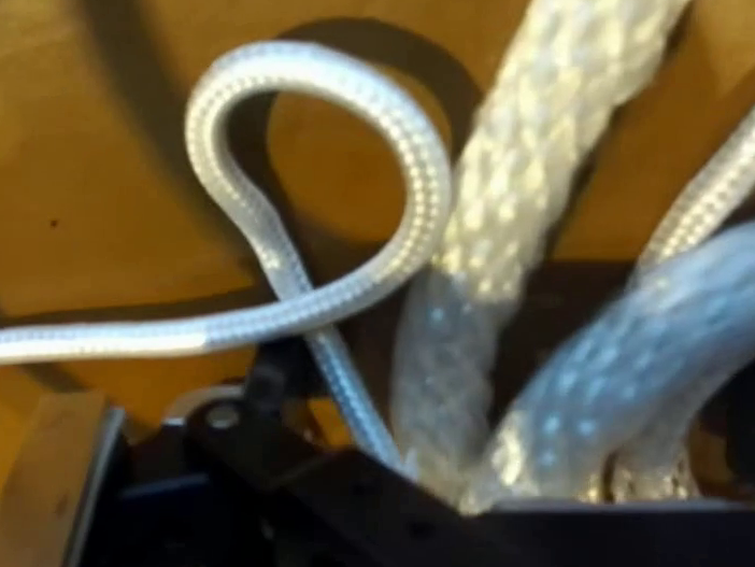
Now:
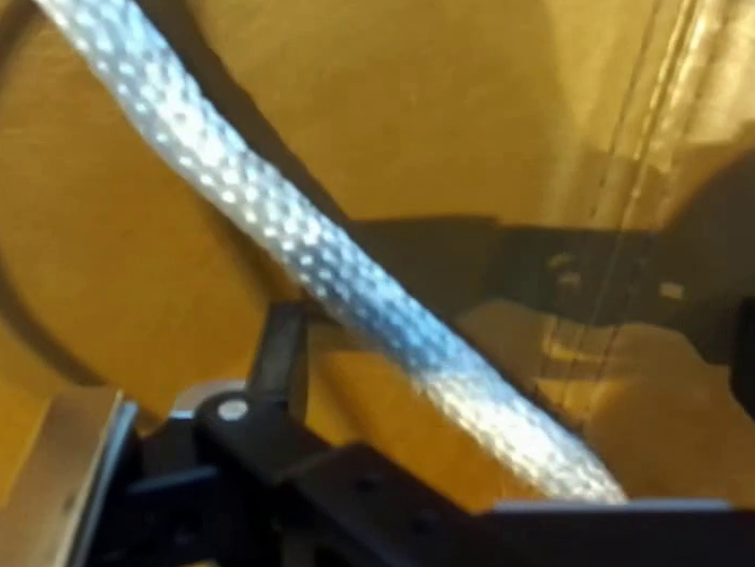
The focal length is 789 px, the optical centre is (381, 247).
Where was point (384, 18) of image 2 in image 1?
out of view
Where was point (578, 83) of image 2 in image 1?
out of view
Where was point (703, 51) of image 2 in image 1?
out of view
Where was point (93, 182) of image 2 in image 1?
out of view
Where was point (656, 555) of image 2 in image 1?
on the gripper
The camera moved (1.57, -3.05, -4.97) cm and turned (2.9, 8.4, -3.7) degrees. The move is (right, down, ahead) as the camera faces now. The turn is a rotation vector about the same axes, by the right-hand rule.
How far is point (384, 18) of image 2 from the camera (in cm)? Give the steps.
Match in image 1: out of view, so can't triangulate
Depth by eye: about 14.3 cm
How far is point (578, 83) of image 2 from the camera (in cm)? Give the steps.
Match in image 1: out of view, so can't triangulate
Depth by eye: about 14.5 cm
